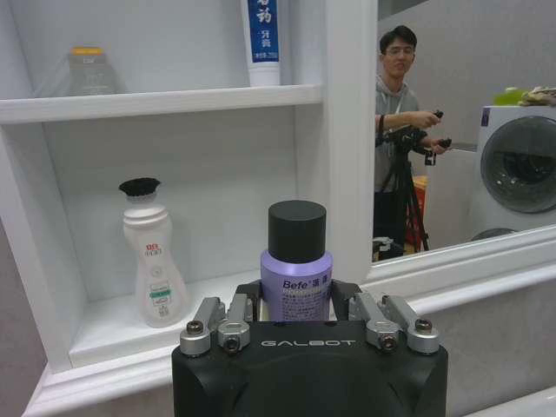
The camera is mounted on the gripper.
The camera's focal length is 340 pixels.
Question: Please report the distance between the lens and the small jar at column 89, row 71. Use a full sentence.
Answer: In camera coordinates, the small jar at column 89, row 71 has a depth of 31.2 cm.

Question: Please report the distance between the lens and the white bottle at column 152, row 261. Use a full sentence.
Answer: In camera coordinates, the white bottle at column 152, row 261 has a depth of 32.3 cm.

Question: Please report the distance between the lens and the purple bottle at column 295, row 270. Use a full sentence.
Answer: In camera coordinates, the purple bottle at column 295, row 270 has a depth of 18.2 cm.

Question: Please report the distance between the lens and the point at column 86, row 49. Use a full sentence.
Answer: In camera coordinates, the point at column 86, row 49 has a depth of 30.7 cm.

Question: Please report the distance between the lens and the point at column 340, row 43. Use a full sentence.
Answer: In camera coordinates, the point at column 340, row 43 has a depth of 29.7 cm.

